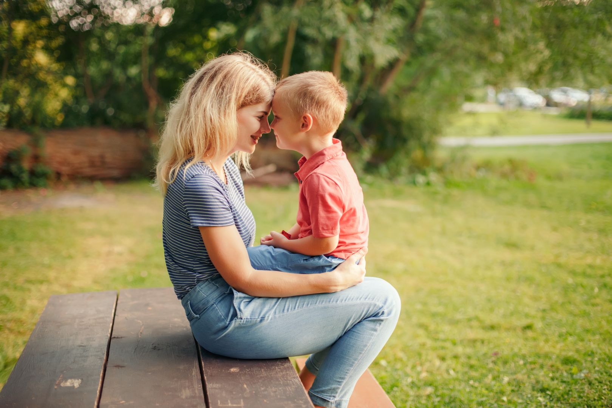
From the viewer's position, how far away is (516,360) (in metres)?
3.31

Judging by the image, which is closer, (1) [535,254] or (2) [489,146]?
(1) [535,254]

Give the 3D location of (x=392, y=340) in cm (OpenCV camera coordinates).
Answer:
(62, 97, 369)

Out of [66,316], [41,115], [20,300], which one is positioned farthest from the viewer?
[41,115]

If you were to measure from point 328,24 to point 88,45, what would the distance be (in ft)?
14.5

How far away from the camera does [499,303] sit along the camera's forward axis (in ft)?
14.0

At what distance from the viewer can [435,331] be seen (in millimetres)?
3795

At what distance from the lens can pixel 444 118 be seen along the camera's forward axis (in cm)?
983

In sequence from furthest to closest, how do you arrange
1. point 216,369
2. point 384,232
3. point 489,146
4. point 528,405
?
point 489,146 → point 384,232 → point 528,405 → point 216,369

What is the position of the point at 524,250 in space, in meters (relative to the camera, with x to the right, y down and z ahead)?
(2.38, 0.51, 5.64)

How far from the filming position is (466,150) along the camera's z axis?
10.2 meters

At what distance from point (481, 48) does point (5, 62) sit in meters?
7.72

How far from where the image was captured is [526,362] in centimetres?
329

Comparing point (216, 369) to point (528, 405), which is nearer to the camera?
point (216, 369)

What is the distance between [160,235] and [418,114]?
5.35 meters

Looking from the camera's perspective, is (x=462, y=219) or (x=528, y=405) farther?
(x=462, y=219)

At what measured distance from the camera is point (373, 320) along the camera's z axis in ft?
6.55

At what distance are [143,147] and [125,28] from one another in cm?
215

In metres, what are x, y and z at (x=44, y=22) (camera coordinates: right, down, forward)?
(-4.39, -3.04, 8.70)

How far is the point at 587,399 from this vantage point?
2.82 m

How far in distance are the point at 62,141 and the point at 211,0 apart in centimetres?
354

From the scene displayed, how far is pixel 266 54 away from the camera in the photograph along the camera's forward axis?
29.5ft

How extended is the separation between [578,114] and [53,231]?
49.2 ft
